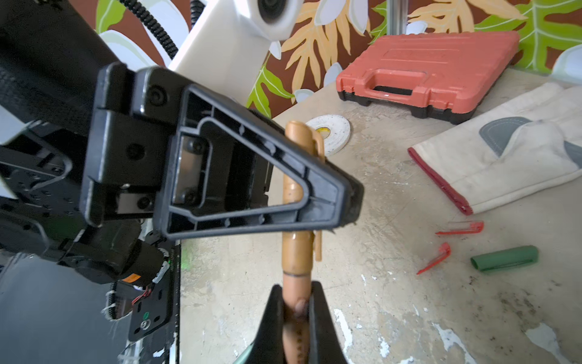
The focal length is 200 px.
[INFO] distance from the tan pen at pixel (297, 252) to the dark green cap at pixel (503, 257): 26 cm
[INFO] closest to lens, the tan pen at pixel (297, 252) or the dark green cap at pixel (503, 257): the tan pen
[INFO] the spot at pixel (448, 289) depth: 22 cm
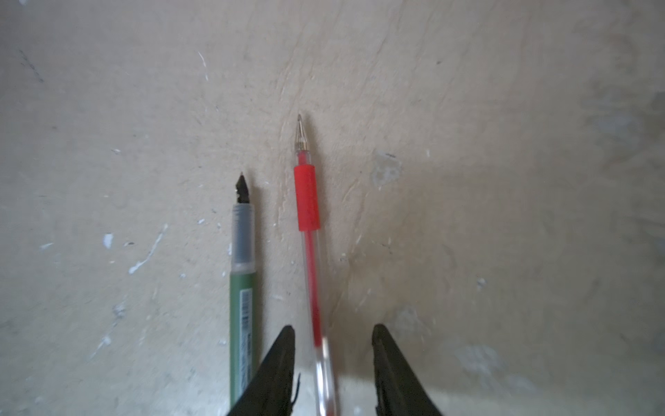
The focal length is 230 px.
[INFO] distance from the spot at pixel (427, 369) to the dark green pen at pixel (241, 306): 9 cm
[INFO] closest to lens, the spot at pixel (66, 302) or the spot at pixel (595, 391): the spot at pixel (595, 391)
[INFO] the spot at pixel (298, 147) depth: 12 cm
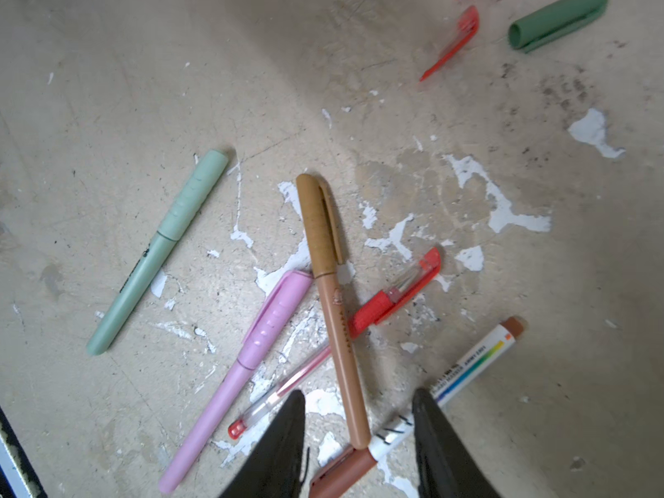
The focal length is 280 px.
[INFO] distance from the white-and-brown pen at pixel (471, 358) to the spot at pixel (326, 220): 10 cm
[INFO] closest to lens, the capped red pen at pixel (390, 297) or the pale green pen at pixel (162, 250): the capped red pen
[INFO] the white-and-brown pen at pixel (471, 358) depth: 14 cm
